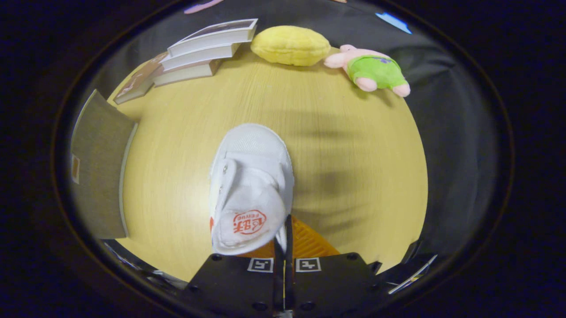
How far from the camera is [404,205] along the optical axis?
0.222 metres

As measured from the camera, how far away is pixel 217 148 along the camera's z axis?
0.633ft

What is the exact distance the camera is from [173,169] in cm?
17.2

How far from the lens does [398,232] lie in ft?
0.681

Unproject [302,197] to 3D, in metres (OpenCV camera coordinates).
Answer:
(0.021, 0.052, 0.193)

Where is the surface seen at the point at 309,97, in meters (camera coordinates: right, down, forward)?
(0.041, -0.139, 0.234)

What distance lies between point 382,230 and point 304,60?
40.5 cm

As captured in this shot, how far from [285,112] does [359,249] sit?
299 mm

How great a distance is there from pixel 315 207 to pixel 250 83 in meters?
0.266

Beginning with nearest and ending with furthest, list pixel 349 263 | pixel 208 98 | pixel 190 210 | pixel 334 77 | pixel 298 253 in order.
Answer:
pixel 349 263 → pixel 298 253 → pixel 190 210 → pixel 208 98 → pixel 334 77

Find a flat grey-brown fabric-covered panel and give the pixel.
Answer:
(99, 172)

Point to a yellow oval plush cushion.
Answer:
[290, 45]

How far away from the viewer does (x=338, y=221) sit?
19.4cm

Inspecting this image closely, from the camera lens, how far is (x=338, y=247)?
18.5cm

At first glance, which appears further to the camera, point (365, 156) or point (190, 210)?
point (365, 156)

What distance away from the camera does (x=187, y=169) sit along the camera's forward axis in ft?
0.583

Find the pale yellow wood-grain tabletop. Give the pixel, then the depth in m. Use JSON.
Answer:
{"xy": [345, 132], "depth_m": 0.227}

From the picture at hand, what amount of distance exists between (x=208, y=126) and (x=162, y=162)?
0.339 ft

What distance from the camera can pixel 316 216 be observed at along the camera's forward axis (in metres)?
0.191

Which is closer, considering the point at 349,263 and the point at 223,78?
the point at 349,263
